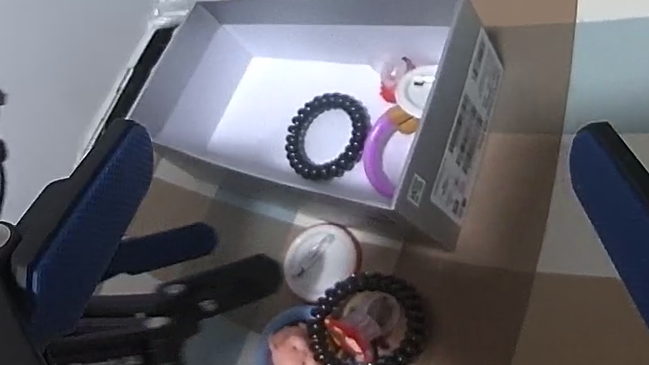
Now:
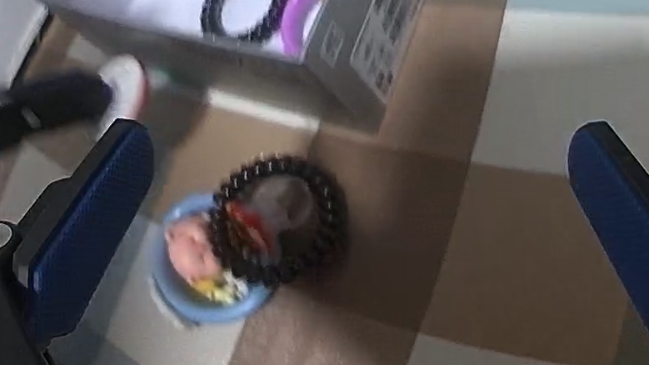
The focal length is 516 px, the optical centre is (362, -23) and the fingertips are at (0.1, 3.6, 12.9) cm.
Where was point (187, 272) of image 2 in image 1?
out of view
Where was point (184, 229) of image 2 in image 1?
[286, 339]
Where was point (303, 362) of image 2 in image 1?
out of view
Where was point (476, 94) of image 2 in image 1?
[540, 212]
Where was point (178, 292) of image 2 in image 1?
out of view
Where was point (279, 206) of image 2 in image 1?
[370, 316]
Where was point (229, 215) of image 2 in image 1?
[327, 326]
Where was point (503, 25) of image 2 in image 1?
[561, 149]
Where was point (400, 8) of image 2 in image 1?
[470, 142]
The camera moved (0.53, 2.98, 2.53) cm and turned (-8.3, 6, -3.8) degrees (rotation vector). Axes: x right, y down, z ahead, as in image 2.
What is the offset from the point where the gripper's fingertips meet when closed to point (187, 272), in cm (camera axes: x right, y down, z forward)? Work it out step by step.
In image 1: out of view, so can't triangulate
Estimated depth ≈ 15.6 cm
Right of the camera ≈ -6.3 cm
Down from the camera ≈ 10.6 cm
From the fingertips = (right, down, depth) - fingertips = (-6.3, 10.6, 15.6) - (0.1, 3.6, 12.9) = (-6.4, 7.0, 2.7) cm
Between the fingers? no
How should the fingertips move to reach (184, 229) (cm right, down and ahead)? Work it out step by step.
In image 1: (286, 339)
Lens distortion: too large to triangulate
Estimated depth ≈ 16.7 cm
Right of the camera ≈ -6.6 cm
Down from the camera ≈ 9.4 cm
From the fingertips = (right, down, depth) - fingertips = (-6.6, 9.4, 16.7) - (0.1, 3.6, 12.9) = (-6.7, 5.8, 3.8) cm
Between the fingers? no
